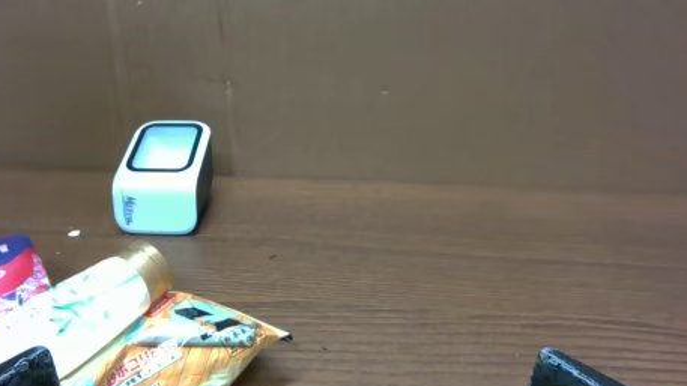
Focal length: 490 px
So how far away from us is the surface at 33,379 in this picture (inches)?
Answer:
Looking through the camera, the surface at 33,379 is about 3.2 in away.
From the camera, how far is the surface at 41,93 (inches)?
Answer:
From where the picture was taken, the surface at 41,93 is about 24.1 in away.
Estimate the distance between the camera and the surface at 345,344. I need it in inches.
Answer:
The distance from the camera to the surface at 345,344 is 14.3 in.
Is the surface at 388,21 less than 53 in from the camera?
Answer:
yes
Camera distance of the surface at 507,189 (inches)?
Answer:
The picture puts the surface at 507,189 at a depth of 24.5 in.
From this vantage point, how far off is the surface at 169,232 (inches)?
Answer:
Seen from the camera, the surface at 169,232 lies at a depth of 19.5 in.
How far is it from the surface at 33,379 over to the surface at 358,5 (inches)?
Answer:
The segment joining the surface at 33,379 and the surface at 358,5 has a length of 21.1 in.
